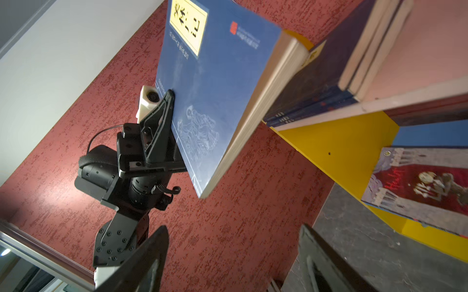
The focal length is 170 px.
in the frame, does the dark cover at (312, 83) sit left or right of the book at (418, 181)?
left

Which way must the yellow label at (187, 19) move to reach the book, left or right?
right

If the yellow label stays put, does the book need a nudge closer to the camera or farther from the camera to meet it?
closer

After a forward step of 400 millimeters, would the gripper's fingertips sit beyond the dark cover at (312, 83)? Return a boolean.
True

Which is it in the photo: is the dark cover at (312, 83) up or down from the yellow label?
down

